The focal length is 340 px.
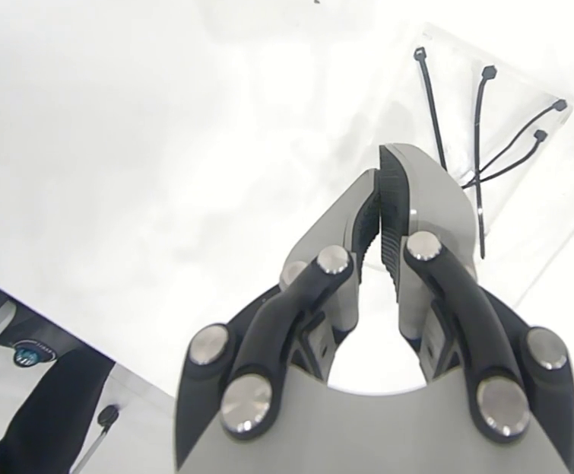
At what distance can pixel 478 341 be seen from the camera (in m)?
0.064

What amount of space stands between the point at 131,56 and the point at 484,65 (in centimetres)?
14.9

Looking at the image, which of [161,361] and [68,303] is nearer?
[68,303]

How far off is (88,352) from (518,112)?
3.002 feet

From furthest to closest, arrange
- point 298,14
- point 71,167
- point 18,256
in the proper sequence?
point 18,256, point 71,167, point 298,14

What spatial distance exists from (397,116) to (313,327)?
0.335 ft

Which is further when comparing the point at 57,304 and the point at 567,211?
the point at 57,304

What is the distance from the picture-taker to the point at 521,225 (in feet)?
0.530

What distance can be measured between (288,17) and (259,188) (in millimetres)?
83

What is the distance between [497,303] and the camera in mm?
74

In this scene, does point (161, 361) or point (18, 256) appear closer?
point (18, 256)

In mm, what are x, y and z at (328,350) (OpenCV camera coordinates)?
(12, 27, 91)

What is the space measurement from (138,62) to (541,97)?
0.177m

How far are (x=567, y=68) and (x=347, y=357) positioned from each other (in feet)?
0.715

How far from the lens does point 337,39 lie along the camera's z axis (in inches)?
4.98

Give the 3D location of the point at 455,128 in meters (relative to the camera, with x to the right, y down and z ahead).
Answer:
(0.077, -0.049, 0.137)

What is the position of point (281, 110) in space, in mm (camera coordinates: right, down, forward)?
(-2, -57, 151)

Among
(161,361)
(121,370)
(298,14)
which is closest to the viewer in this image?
(298,14)

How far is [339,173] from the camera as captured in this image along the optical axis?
16.5cm

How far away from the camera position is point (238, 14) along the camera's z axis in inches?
5.11

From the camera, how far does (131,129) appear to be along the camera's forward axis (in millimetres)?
172

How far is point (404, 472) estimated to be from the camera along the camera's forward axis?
0.186 feet

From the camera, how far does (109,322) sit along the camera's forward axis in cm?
25.8
